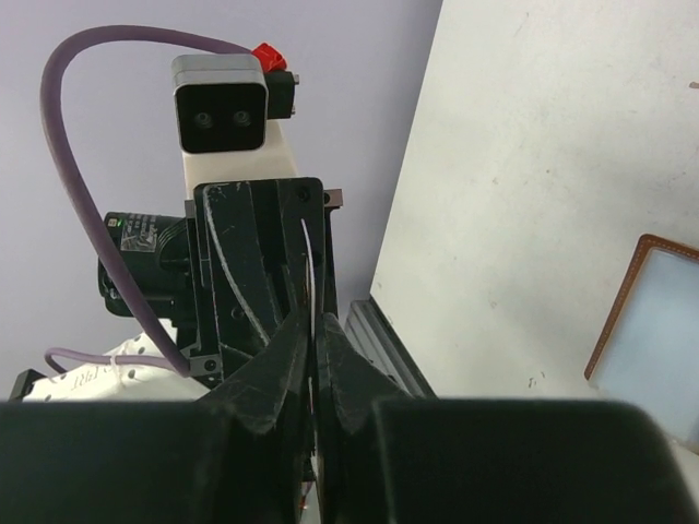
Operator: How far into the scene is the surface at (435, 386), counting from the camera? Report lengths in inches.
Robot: 21 inches.
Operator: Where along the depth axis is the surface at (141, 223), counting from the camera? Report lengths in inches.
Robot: 11 inches.
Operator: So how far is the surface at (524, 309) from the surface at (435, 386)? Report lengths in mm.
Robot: 171 millimeters.
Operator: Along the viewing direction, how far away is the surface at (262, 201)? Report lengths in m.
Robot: 0.22 meters.
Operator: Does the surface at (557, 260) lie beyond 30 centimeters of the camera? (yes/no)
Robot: Yes.
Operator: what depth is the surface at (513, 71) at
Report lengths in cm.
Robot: 46 centimeters.
